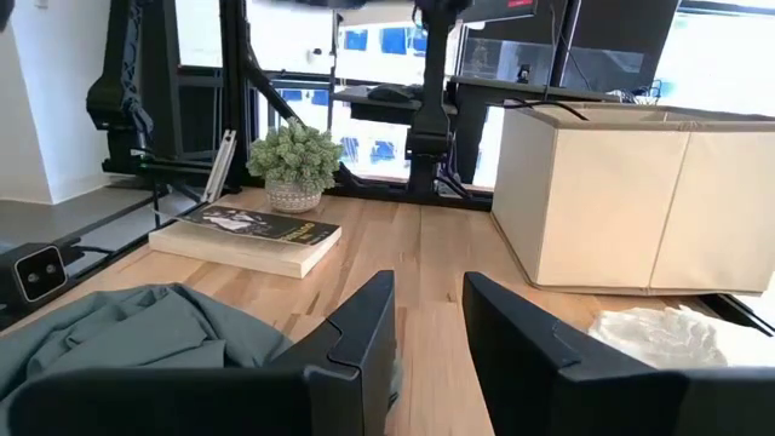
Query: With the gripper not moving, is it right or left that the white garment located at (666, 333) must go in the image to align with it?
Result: left
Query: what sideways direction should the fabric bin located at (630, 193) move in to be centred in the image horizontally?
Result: left
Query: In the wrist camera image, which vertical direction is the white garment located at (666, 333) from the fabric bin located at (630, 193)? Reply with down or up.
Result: down
